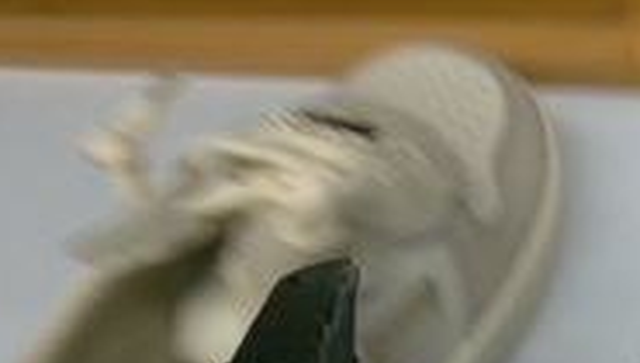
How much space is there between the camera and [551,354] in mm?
159

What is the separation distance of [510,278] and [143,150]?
13.4 cm

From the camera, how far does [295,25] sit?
10.49 inches

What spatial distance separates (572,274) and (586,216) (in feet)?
0.062

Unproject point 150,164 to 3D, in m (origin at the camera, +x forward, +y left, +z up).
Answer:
(0.248, 0.052, 0.004)

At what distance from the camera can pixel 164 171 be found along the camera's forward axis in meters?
0.247

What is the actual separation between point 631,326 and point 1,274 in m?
0.179

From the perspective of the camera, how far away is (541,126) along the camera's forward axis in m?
0.191

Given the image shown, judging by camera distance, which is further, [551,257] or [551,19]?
[551,19]

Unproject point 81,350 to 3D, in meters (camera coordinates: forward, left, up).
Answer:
(0.121, 0.037, -0.027)

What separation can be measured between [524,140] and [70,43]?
0.187 metres

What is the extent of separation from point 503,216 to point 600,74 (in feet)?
0.216

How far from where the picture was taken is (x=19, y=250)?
0.789ft

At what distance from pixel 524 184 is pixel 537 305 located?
30 millimetres

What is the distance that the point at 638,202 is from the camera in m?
0.181

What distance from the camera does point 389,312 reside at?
0.153m

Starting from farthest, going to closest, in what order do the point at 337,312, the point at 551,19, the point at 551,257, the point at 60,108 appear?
1. the point at 60,108
2. the point at 551,19
3. the point at 551,257
4. the point at 337,312

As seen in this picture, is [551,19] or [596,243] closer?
[596,243]

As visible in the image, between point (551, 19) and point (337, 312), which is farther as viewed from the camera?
point (551, 19)

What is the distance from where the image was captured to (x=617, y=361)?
15.3 cm

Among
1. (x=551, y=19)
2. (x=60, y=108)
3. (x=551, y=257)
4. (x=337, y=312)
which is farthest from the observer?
(x=60, y=108)

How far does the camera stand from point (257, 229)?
134mm

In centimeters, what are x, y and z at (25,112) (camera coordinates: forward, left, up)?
(29.2, 10.3, 2.3)
